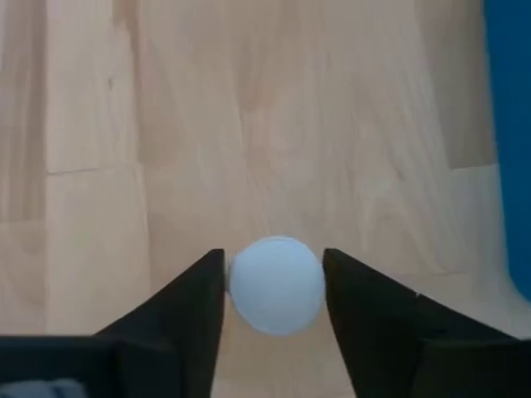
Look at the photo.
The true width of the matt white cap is 25 mm.
